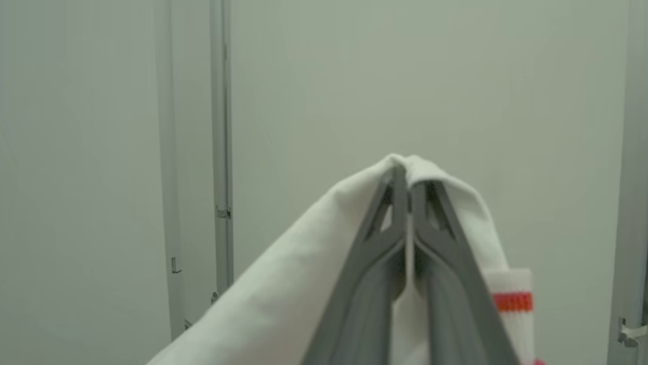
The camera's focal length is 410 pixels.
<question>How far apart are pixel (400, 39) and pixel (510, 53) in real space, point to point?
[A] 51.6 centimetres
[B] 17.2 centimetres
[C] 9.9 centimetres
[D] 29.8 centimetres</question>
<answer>[B] 17.2 centimetres</answer>
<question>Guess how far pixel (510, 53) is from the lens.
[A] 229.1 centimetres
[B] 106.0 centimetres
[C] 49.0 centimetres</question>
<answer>[C] 49.0 centimetres</answer>
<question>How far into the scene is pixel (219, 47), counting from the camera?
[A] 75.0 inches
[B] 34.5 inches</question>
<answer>[B] 34.5 inches</answer>
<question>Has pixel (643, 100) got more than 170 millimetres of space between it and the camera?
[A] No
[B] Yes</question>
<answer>[B] Yes</answer>
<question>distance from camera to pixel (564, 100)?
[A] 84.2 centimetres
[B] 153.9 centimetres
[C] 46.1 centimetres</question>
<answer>[C] 46.1 centimetres</answer>
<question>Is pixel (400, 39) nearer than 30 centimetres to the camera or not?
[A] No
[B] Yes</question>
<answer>[A] No</answer>
